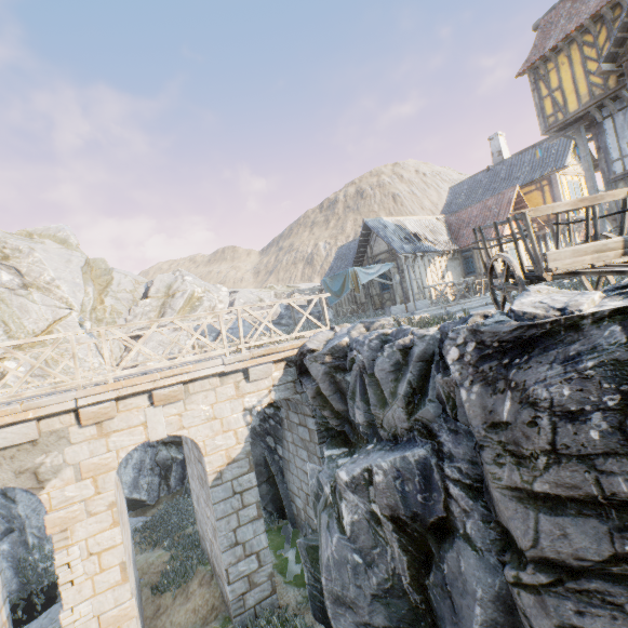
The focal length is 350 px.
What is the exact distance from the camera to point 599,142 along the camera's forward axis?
14595 millimetres

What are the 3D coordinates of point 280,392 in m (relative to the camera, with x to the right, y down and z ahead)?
(-0.90, 2.10, 9.26)

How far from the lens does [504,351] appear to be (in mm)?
4371

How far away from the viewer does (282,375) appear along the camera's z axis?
9.34 meters

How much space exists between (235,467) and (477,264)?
2005 cm

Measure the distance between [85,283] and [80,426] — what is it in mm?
23702

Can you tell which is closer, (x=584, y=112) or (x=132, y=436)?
(x=132, y=436)

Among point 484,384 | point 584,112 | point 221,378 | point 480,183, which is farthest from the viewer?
point 480,183

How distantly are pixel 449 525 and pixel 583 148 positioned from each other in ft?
57.1

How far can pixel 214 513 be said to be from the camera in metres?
8.20

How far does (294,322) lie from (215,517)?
20928 mm

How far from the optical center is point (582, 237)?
31629 millimetres

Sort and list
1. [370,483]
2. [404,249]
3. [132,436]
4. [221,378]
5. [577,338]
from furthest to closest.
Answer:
[404,249] > [221,378] > [132,436] > [370,483] > [577,338]

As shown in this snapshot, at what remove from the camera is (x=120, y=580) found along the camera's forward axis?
7.15 meters

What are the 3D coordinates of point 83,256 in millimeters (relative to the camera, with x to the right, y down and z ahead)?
(-19091, -4771, 28174)

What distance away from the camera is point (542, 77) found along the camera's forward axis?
1538 centimetres

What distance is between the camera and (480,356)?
462cm

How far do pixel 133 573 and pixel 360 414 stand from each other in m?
7.19

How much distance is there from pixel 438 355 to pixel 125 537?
8.38m

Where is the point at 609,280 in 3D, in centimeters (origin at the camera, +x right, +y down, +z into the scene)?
(491, -56, 585)

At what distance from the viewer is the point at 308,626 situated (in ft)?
26.1
